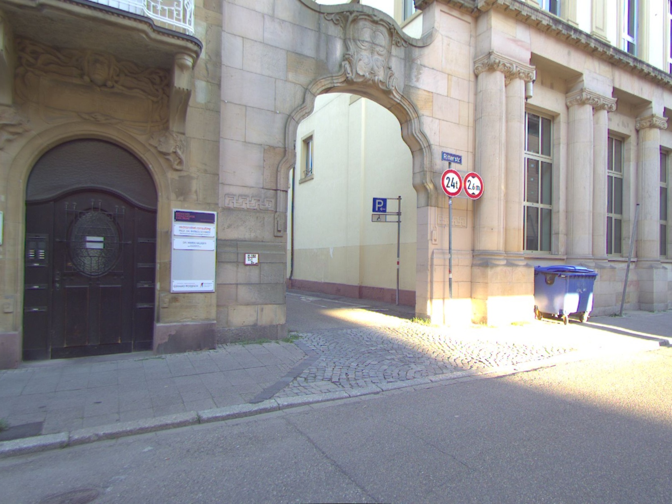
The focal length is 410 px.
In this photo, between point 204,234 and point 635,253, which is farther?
point 635,253

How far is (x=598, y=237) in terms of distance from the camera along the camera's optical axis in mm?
11523

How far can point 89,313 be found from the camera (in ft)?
19.8

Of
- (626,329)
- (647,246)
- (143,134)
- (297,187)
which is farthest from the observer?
(297,187)

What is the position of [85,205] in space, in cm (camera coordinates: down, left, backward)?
(-64, 355, -599)

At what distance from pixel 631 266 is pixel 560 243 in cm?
375

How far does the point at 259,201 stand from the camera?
7.30 metres

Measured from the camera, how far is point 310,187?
17469mm

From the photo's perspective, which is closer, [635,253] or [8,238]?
[8,238]

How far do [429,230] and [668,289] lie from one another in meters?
10.9

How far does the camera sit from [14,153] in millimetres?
5401

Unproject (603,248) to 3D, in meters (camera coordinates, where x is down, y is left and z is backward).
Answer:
(-0.13, -9.16, -13.88)

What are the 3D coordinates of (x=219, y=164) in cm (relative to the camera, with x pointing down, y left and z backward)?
(-141, 193, -697)

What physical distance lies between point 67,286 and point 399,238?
838cm

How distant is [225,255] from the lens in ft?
22.7

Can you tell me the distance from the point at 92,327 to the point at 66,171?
633 centimetres

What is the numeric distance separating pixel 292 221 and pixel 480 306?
451 inches

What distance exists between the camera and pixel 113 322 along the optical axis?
6171mm

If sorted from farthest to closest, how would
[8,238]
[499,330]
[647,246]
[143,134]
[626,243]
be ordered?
[647,246], [626,243], [499,330], [143,134], [8,238]

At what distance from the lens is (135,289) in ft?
20.7

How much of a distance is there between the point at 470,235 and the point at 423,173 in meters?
1.91

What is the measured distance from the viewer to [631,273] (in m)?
12.9

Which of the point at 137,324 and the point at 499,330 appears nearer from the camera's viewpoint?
the point at 137,324
